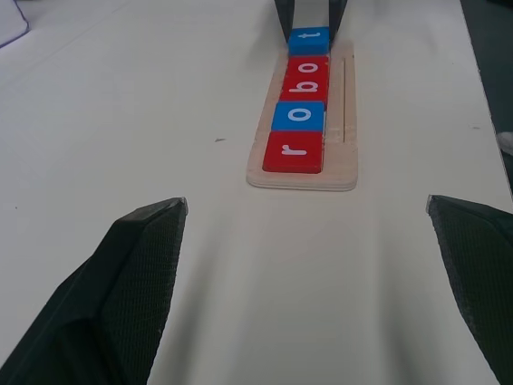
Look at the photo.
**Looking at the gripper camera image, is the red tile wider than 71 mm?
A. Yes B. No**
B. No

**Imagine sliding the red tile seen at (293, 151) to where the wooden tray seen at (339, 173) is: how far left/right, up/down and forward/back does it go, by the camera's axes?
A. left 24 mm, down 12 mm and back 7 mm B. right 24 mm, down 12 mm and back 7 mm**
B. right 24 mm, down 12 mm and back 7 mm

